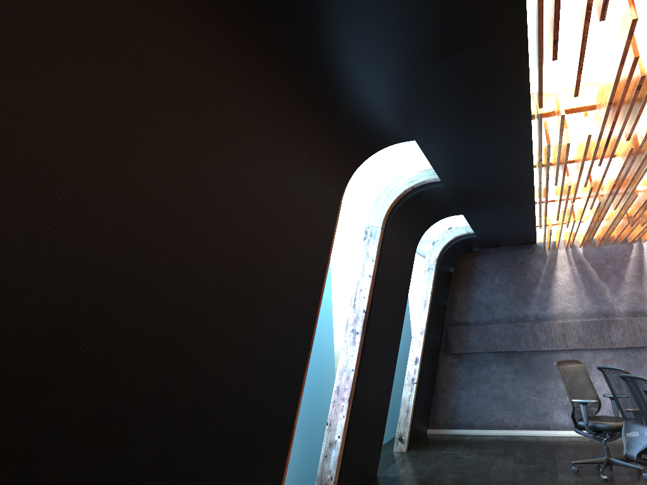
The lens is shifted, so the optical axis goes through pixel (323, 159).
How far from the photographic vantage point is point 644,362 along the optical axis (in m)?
8.72

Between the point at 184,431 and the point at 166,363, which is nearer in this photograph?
the point at 166,363

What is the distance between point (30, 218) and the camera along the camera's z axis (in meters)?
1.85

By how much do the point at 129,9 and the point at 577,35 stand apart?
2189mm

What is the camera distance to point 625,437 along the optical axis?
5.24m

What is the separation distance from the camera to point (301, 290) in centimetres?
395

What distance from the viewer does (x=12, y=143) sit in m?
1.76

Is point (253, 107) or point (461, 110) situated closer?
point (253, 107)

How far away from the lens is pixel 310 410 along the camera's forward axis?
20.5 feet

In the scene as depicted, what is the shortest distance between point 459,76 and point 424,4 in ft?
2.72

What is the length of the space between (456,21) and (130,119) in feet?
5.39

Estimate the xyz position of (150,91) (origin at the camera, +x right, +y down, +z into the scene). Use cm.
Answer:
(-72, -28, 231)

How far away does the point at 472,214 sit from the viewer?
7.09m

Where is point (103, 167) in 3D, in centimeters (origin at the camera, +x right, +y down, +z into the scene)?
(-84, 3, 212)

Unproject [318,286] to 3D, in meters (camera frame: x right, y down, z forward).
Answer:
(-0.04, 0.97, 4.23)

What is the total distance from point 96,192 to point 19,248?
35 cm

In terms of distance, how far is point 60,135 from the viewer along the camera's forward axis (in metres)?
1.93

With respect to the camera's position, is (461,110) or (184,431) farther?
(461,110)

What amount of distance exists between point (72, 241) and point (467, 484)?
582cm

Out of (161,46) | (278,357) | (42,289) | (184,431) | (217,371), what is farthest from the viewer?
(278,357)

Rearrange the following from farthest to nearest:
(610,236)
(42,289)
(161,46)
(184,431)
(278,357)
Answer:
(610,236), (278,357), (184,431), (161,46), (42,289)

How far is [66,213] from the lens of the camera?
198 centimetres

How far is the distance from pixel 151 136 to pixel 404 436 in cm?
736
